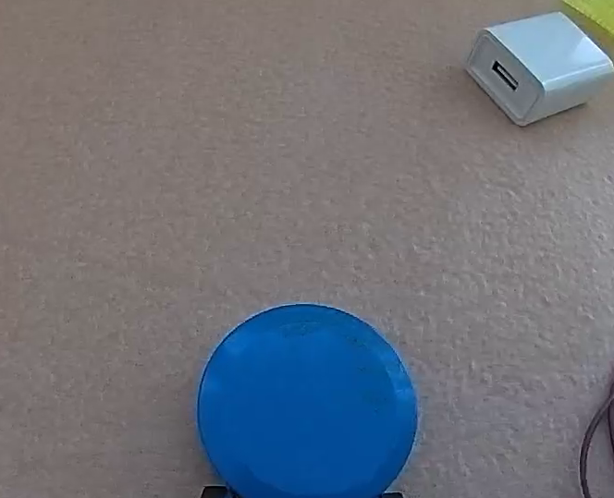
1. What's the depth to the spot at pixel (599,451)? I need it in cm. Roughly is fine.
It's roughly 14 centimeters from the lens.
2. Which is nearer to us in this shot, the spot at pixel (531,489) or the spot at pixel (577,285)?
That would be the spot at pixel (531,489).
3. From the spot at pixel (419,8), how far is the spot at pixel (374,84)? I need it in cm. Roughly is fine.
6 centimeters
4. Distance between the spot at pixel (531,489) and the spot at pixel (199,96) please
I need it in cm. Roughly is fine.
Best guess: 15 centimeters.
5. Please tell me the depth of the spot at pixel (419,8) as seen from the camera. I need it in cm. Roughly is fine.
22 centimeters or so.
6. Compute the depth of the spot at pixel (374,84) in camera coordinates. I need it in cm. Roughly is fine.
Around 19 centimeters.
7. Of the two, the spot at pixel (605,365) and the spot at pixel (199,96), which one is farther back?
The more distant is the spot at pixel (199,96).
